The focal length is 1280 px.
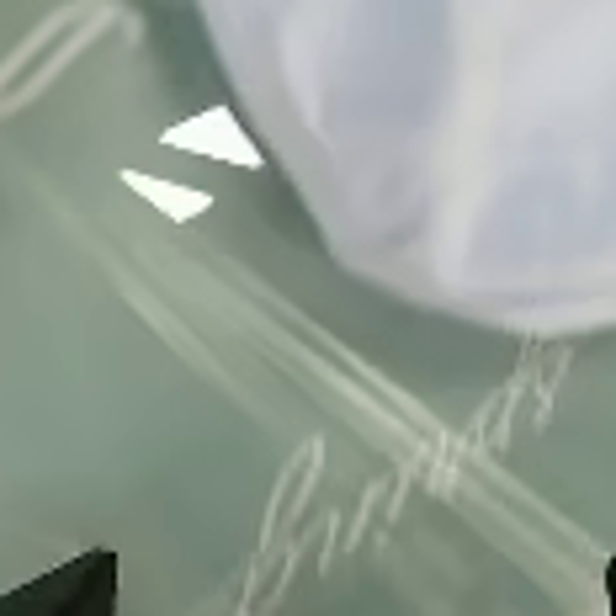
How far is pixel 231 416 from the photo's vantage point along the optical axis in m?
0.222

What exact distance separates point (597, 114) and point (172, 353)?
9.5cm

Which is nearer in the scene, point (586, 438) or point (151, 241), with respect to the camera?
point (151, 241)

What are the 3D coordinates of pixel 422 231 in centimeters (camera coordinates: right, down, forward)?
(2.0, -1.4, 22.9)

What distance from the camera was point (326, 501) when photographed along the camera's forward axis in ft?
0.818

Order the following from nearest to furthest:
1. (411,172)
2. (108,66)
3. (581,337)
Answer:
1. (108,66)
2. (411,172)
3. (581,337)

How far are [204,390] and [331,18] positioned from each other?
0.064 m

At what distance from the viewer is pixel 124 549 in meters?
0.219

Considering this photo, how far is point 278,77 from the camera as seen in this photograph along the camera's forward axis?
195 mm

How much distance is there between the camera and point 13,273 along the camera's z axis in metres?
0.181

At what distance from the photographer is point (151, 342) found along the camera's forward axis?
0.203m

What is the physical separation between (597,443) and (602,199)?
8.0cm

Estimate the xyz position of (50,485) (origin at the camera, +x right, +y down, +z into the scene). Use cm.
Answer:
(-4.1, 2.8, 20.2)

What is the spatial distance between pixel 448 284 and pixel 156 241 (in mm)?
66

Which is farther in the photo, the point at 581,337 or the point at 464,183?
the point at 581,337

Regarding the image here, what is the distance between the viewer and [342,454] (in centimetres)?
24.6

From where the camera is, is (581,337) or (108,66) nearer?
(108,66)

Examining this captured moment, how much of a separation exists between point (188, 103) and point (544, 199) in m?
0.084

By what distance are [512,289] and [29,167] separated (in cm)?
10.8

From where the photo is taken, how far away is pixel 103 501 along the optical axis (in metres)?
0.211

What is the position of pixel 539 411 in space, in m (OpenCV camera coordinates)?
(0.052, 0.023, 0.285)

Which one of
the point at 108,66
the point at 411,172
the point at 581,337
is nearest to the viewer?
the point at 108,66

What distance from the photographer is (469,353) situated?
0.847 feet
